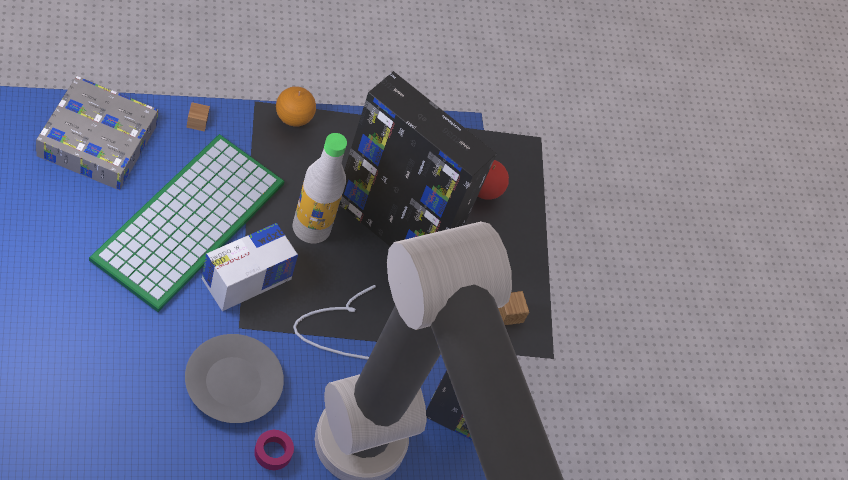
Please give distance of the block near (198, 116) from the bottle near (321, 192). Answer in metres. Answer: ~0.29 meters
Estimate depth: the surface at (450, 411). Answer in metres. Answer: ~2.10 meters
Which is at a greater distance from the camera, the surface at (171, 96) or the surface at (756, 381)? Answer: the surface at (756, 381)
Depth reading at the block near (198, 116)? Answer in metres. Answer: ~2.29 meters
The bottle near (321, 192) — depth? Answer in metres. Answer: ~2.13 meters
